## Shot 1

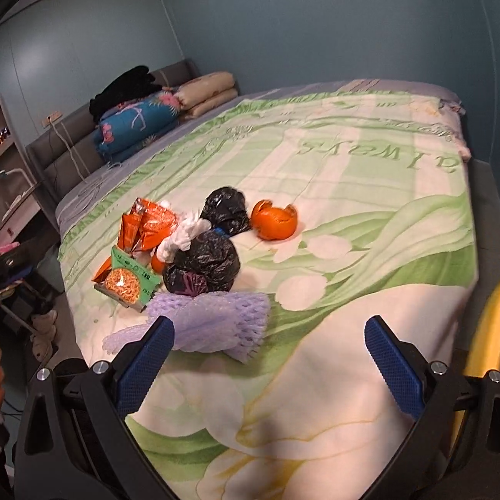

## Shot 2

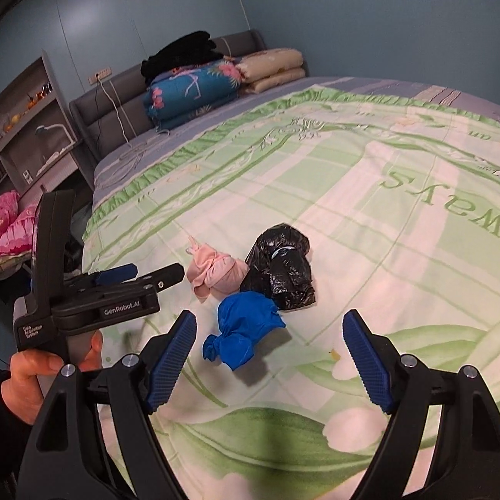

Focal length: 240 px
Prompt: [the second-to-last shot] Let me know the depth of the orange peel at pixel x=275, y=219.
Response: About 29.0 cm.

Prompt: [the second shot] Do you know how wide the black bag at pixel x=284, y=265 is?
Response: Something like 6.8 cm.

